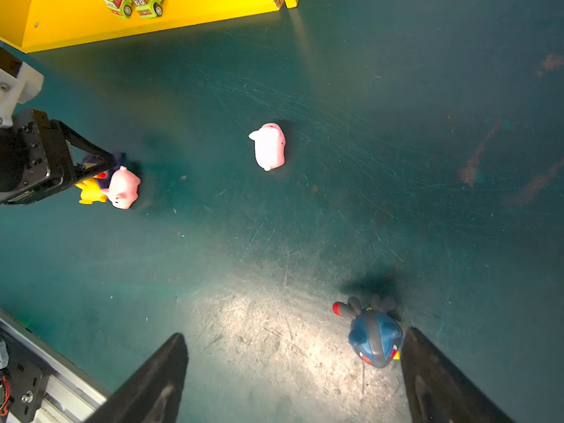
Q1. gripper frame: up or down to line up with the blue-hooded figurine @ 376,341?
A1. down

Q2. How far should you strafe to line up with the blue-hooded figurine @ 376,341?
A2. 62 mm right

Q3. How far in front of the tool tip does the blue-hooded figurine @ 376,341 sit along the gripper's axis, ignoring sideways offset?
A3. around 50 mm

